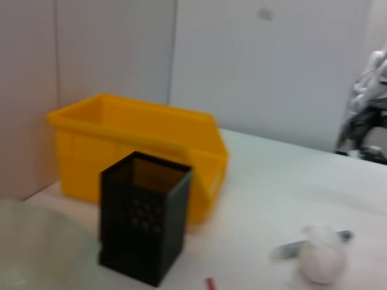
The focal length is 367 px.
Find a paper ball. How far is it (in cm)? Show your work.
Location: (322, 259)
Edges: (300, 255), (345, 255)
Apparent size = 345 − 300 = 45 px
Actual size ≈ 4.7 cm
Distance from the camera = focal length × actual size / apparent size = 367 × 4.7 / 45 = 38.3 cm
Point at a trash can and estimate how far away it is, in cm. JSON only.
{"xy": [135, 147], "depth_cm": 44.1}
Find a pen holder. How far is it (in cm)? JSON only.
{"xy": [143, 216], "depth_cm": 34.8}
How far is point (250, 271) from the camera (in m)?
0.411
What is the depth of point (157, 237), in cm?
35.1
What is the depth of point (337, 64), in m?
0.772
